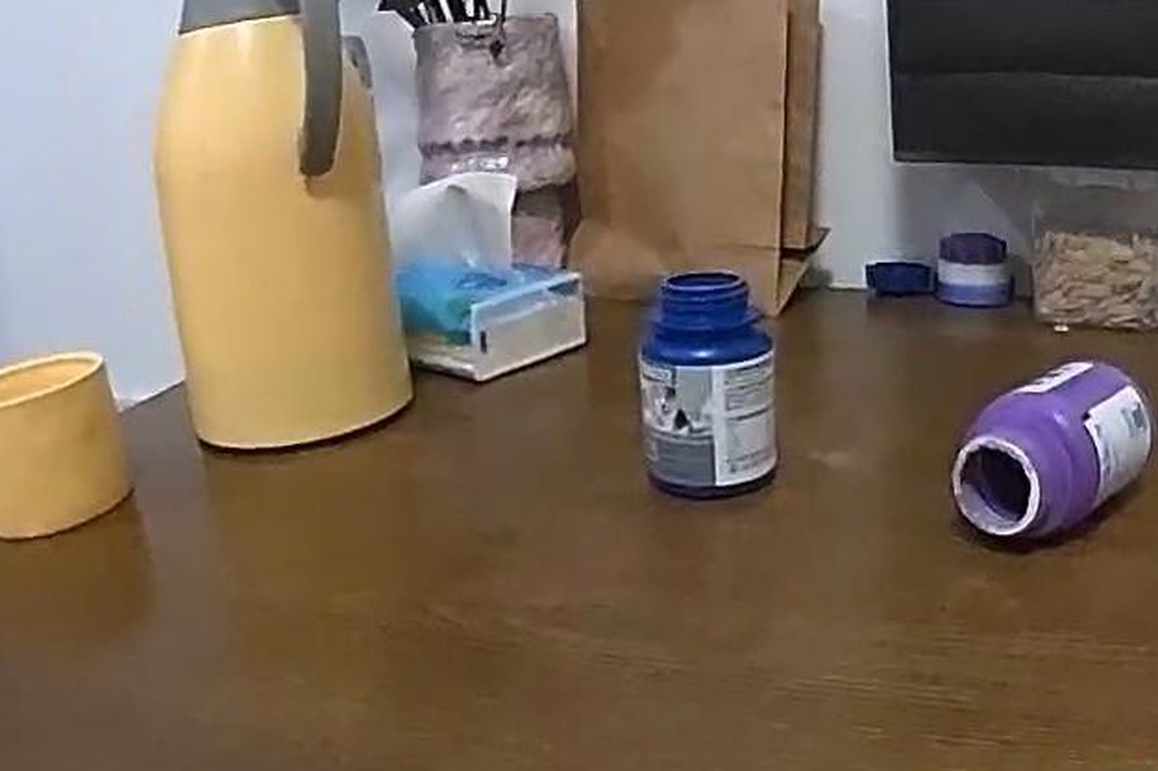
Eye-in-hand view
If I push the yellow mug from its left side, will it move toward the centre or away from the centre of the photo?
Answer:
toward the centre
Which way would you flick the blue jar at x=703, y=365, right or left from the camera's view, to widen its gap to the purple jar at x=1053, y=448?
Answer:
left
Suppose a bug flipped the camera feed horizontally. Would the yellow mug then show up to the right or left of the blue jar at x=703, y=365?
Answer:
right
